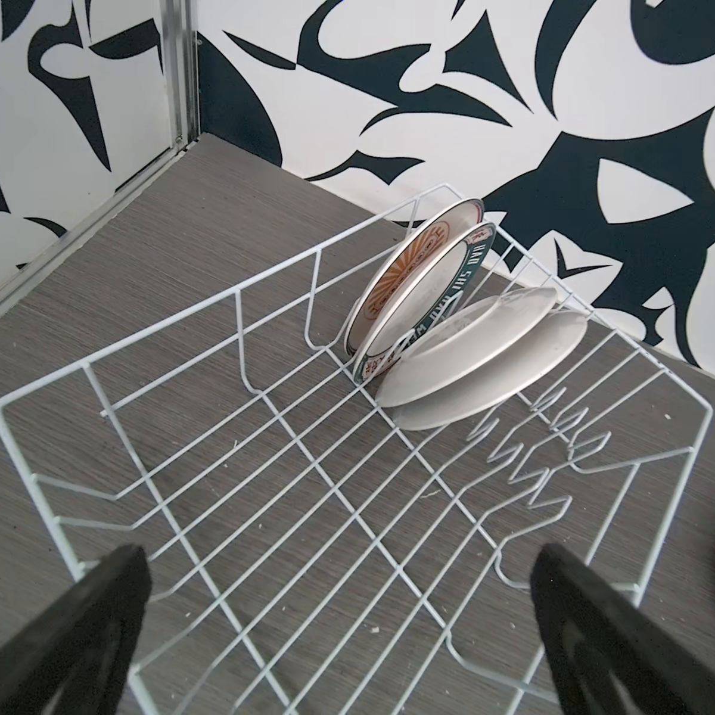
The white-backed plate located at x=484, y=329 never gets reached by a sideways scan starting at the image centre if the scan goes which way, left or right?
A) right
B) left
B) left
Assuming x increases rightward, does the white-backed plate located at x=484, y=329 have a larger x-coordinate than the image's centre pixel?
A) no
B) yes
B) yes
